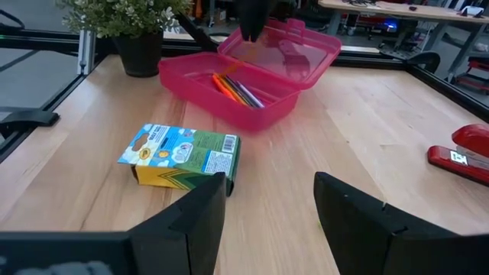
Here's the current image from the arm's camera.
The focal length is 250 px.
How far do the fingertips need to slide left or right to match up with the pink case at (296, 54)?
Right: 0.084 m.
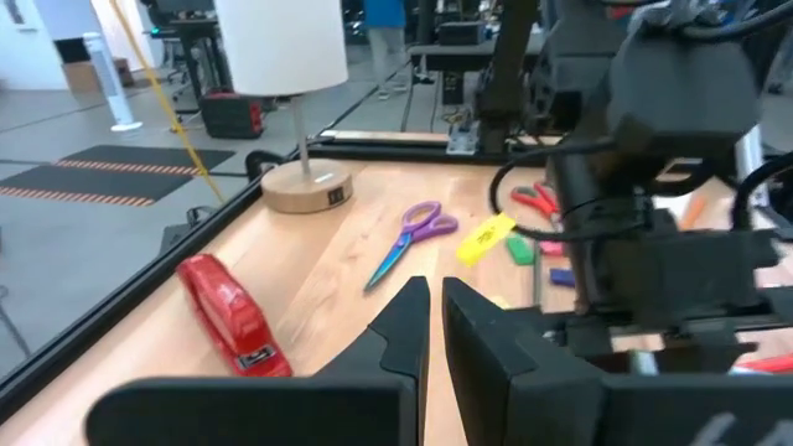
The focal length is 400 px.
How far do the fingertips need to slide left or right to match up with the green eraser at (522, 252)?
Right: 0.133 m.
